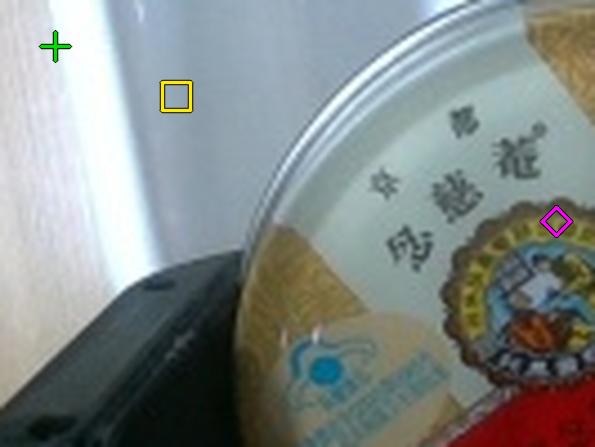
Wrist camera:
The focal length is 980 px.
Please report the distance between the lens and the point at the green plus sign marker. 10.3 inches
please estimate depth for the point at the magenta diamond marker 3.1 inches
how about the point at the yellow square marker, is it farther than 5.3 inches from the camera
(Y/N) Y
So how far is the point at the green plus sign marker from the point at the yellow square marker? 1.2 inches
